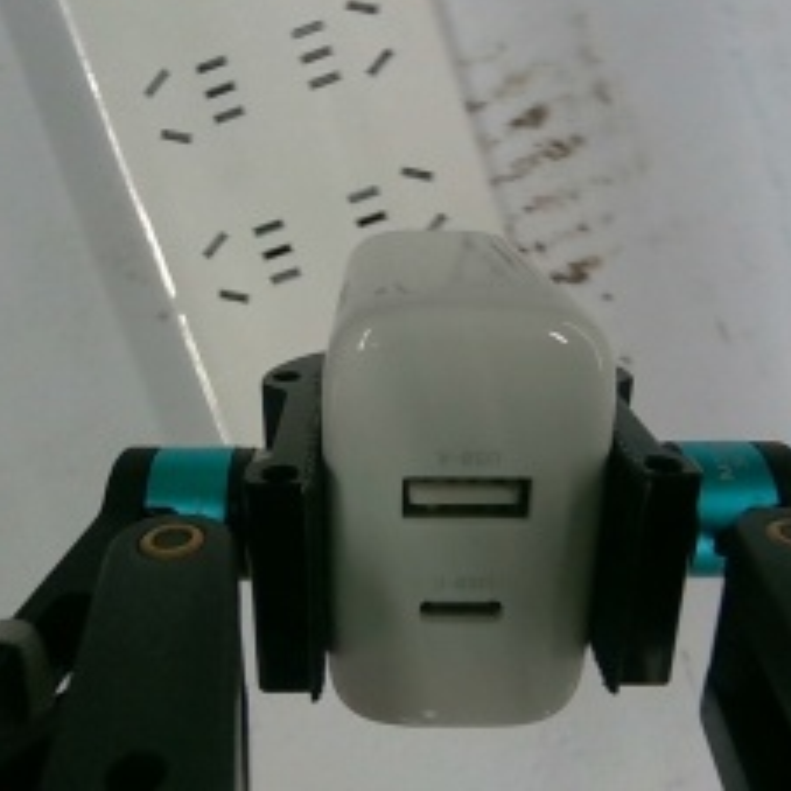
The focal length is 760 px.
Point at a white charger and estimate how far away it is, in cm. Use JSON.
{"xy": [470, 397], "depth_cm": 8.1}
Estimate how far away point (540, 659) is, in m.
0.090
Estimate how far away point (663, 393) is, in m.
0.223
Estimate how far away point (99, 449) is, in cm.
22.9
